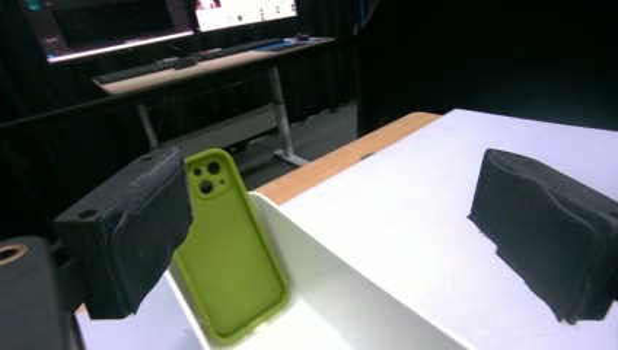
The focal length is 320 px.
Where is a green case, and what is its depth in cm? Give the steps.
Position in the image: (231, 270)
Edges: (177, 265), (260, 227)
Apparent span = sqrt((260 - 177)^2 + (265 - 227)^2) = 91 px
Actual span ≈ 7.4 cm
Depth = focal length * actual span / apparent span = 320 * 7.4 / 91 = 26.0 cm
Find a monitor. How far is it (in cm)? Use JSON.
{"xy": [82, 28], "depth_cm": 126.7}
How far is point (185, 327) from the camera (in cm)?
27.6
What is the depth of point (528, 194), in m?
0.07
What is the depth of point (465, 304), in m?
0.27
